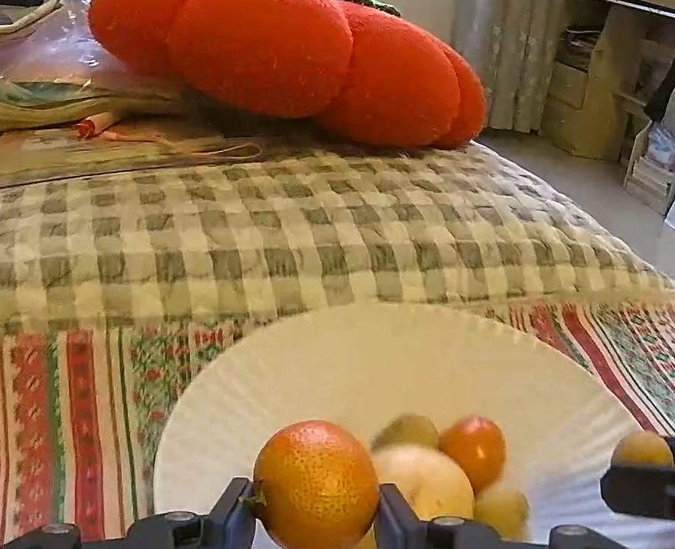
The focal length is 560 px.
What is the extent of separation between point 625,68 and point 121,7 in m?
2.299

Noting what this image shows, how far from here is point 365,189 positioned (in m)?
0.376

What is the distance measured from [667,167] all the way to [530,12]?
806 mm

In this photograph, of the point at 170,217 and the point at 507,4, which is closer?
the point at 170,217

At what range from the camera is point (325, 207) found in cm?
34.8

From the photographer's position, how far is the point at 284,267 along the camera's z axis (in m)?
0.310

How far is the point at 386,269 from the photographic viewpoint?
0.330 m

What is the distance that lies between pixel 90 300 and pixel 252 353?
0.093 m

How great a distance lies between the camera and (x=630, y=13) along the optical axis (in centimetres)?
194.5

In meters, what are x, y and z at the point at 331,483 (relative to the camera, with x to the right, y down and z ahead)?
(-0.001, 0.049, 0.126)

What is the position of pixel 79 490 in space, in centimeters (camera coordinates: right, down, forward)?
(-11.9, 9.6, 22.3)

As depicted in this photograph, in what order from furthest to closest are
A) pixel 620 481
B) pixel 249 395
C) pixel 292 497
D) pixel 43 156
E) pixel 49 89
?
pixel 49 89, pixel 43 156, pixel 249 395, pixel 620 481, pixel 292 497

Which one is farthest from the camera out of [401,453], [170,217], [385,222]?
[385,222]

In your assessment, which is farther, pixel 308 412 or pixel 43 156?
pixel 43 156

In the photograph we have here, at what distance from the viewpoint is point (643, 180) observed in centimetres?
183.4

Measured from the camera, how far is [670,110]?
5.300 ft

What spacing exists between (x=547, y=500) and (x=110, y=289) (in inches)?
9.32

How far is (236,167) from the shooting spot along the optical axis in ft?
1.284

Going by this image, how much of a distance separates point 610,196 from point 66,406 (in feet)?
6.375

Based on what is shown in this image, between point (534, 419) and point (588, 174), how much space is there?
1998mm

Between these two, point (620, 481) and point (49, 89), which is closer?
point (620, 481)

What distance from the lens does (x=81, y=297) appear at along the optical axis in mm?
268

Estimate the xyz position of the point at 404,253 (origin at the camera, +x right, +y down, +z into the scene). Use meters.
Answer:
(0.040, -0.013, 0.337)
